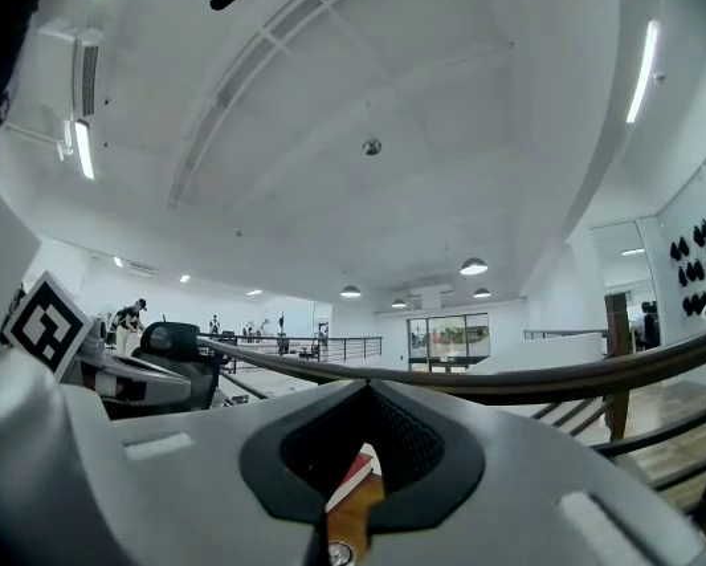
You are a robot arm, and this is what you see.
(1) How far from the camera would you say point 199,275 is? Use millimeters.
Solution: 3395mm
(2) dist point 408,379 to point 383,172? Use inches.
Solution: 115.8in
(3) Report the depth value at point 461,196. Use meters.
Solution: 2.908m
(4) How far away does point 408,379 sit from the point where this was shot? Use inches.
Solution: 19.4in
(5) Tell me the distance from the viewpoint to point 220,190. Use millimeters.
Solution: 2975mm
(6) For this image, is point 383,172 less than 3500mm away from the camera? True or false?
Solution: True
